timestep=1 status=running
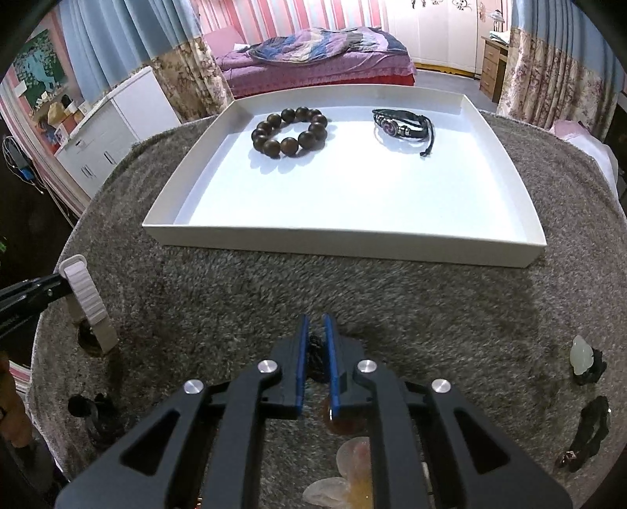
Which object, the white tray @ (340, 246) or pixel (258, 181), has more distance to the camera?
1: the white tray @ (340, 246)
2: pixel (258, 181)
2
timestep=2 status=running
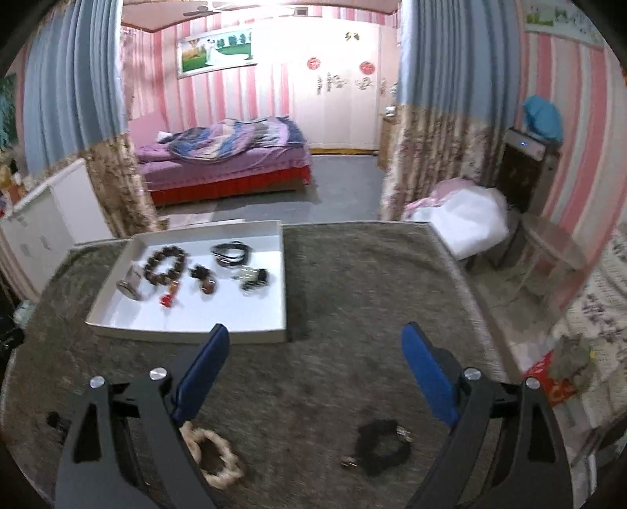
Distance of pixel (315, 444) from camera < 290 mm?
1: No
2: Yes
2
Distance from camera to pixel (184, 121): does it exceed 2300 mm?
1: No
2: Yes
2
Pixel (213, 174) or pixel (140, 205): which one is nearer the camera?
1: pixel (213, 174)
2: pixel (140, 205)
2
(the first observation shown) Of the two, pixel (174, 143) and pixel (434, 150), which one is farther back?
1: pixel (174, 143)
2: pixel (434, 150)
1
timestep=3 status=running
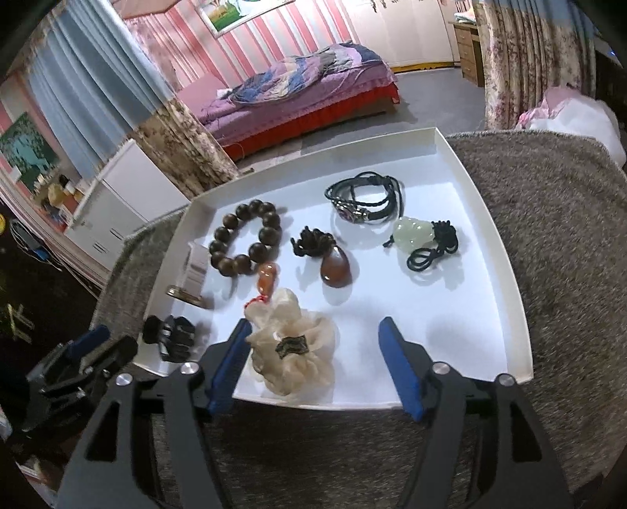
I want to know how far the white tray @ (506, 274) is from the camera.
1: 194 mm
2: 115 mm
2
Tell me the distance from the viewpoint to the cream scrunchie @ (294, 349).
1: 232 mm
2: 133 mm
2
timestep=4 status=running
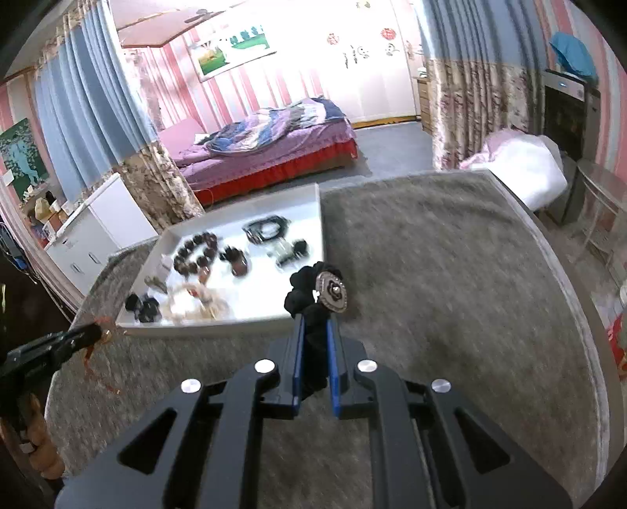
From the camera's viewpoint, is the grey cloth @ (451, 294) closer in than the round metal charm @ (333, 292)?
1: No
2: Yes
1
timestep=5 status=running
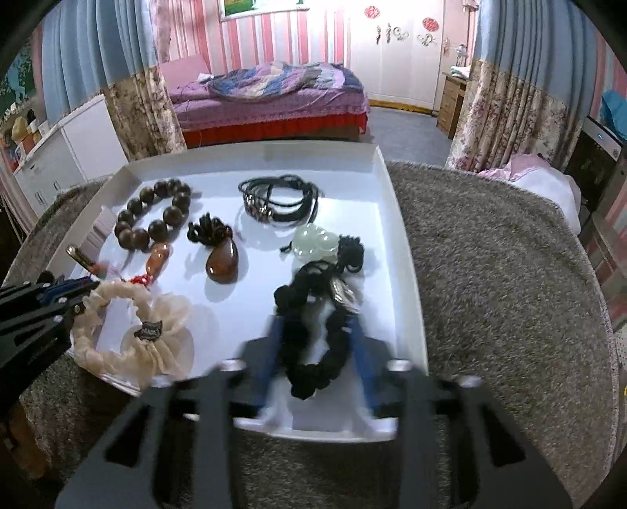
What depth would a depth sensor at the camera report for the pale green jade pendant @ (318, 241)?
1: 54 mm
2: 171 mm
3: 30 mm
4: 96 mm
2
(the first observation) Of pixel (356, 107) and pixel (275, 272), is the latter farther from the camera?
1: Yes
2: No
2
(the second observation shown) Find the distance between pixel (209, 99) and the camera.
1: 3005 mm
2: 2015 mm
1
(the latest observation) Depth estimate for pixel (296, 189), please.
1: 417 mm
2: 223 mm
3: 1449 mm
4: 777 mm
2
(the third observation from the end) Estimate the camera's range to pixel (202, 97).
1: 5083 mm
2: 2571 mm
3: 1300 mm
2
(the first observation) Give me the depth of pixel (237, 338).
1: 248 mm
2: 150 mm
2
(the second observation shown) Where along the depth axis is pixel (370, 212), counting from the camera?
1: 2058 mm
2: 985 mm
1
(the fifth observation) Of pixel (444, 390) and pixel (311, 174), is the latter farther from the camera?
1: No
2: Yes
2
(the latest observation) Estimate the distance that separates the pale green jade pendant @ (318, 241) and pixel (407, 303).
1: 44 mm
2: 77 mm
2
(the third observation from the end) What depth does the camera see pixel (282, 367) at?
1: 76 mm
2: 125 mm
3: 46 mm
2
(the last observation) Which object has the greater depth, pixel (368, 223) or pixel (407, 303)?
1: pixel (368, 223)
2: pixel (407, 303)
1
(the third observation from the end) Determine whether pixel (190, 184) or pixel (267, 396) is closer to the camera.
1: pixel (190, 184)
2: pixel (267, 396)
2
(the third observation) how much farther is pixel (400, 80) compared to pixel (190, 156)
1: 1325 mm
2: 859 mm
2
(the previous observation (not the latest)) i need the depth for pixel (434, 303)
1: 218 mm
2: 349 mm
1
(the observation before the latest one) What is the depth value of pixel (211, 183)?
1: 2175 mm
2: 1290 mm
1
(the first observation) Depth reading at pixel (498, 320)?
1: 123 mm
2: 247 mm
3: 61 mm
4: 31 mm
1
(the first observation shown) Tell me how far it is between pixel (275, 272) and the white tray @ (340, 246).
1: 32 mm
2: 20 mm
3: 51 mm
3
